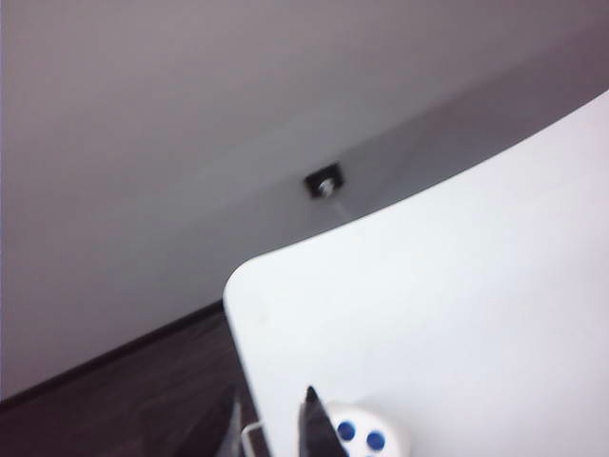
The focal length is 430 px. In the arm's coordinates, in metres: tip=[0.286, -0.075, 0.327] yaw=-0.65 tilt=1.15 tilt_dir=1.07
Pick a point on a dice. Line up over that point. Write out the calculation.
Dice: pixel (365, 436)
Where the gripper would land: below the picture
Error right in the picture ~ -0.040 m
Error up in the picture ~ 0.046 m
Picture right, in the arm's axes = (cos(yaw), sin(yaw)) = (cos(-0.65), sin(-0.65)) = (0.796, -0.605)
Picture up, in the arm's axes = (-sin(yaw), cos(yaw)) = (0.605, 0.796)
Move = error right * picture right + error up * picture up = -0.040 * (0.796, -0.605) + 0.046 * (0.605, 0.796) = (-0.004, 0.061) m
New position = tip + move = (0.286, -0.075) + (-0.004, 0.061) = (0.282, -0.014) m
Distance to move = sqrt((-0.004)**2 + 0.061**2) = 0.061 m
Already lined up (within 0.02 m)? 0.061 >= 0.02, so no
